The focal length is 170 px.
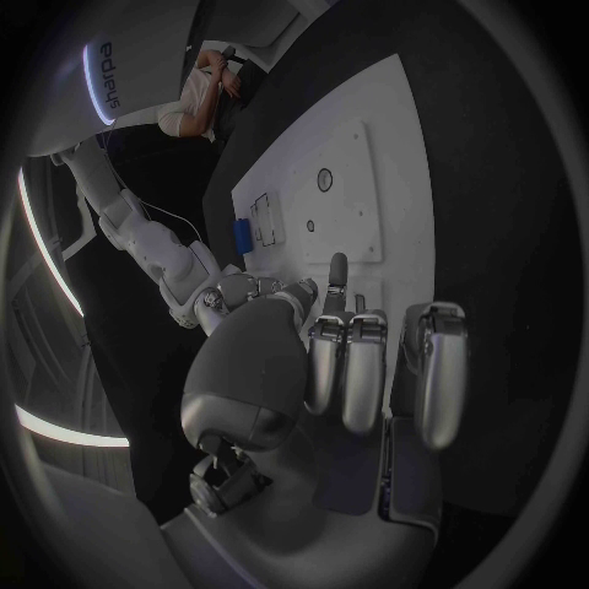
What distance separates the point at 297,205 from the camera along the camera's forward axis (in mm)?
210

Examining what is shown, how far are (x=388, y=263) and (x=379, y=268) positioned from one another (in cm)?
1.0

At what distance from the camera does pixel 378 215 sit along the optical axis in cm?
14.0

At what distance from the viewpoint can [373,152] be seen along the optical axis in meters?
0.128

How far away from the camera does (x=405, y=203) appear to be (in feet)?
0.403

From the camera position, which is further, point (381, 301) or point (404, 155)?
point (381, 301)

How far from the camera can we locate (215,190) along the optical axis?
17.19 inches

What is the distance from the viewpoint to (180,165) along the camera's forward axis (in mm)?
851

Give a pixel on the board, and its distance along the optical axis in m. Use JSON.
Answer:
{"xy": [381, 136], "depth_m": 0.117}

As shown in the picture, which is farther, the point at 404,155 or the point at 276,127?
the point at 276,127

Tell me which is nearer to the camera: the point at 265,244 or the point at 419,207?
the point at 419,207

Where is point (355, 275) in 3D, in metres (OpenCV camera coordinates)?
(0.065, -0.019, 0.182)

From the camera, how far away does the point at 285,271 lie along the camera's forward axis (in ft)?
0.914

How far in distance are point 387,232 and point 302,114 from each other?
164 millimetres

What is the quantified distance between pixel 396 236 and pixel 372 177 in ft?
0.165

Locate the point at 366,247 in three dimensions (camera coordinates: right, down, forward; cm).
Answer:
(7.0, -4.0, 15.8)

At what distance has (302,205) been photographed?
203 millimetres

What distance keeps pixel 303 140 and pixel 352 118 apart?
0.069 metres
